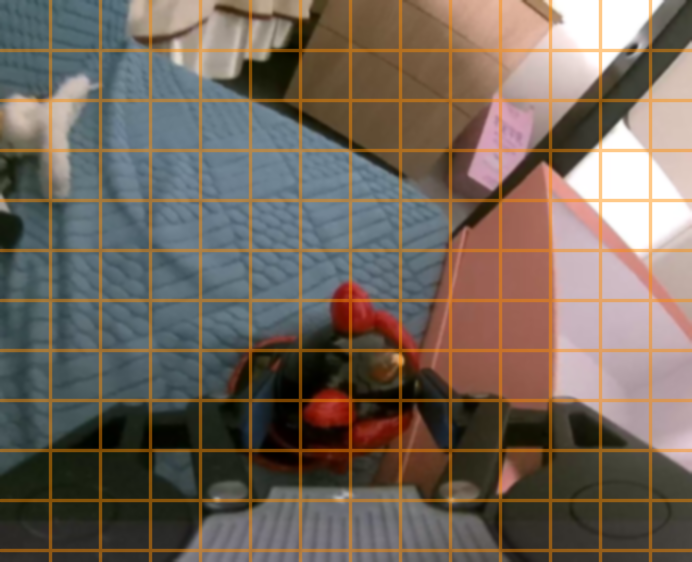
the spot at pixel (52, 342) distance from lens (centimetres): 16.9
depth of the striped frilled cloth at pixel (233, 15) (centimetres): 52.2
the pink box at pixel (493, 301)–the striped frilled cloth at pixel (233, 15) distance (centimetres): 60.9
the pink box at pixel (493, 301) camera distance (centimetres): 21.3
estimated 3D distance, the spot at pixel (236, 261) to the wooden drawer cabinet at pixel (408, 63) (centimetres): 71.5
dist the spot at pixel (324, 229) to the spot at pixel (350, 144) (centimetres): 77.4
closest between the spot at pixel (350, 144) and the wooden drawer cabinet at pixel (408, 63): wooden drawer cabinet at pixel (408, 63)
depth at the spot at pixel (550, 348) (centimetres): 14.7
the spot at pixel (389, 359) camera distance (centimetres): 12.2
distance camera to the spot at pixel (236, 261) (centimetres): 24.6
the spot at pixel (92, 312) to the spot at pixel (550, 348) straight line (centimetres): 23.2
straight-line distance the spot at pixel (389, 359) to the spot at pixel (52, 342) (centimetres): 18.0
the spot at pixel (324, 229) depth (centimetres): 28.5
